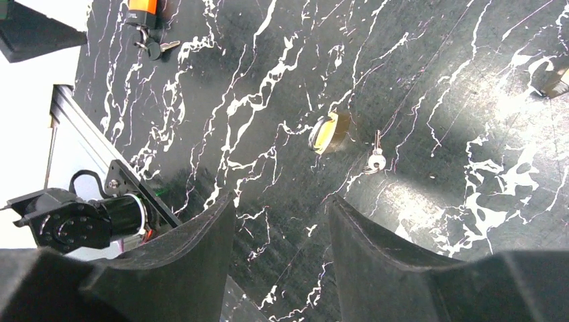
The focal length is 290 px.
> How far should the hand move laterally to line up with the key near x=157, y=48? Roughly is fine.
left 154 mm
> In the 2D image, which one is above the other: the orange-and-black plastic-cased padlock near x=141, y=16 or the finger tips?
the orange-and-black plastic-cased padlock near x=141, y=16
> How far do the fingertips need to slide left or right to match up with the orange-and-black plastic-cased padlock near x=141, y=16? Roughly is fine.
left 170 mm
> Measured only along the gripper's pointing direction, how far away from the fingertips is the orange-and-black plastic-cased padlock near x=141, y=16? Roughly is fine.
roughly 297 mm
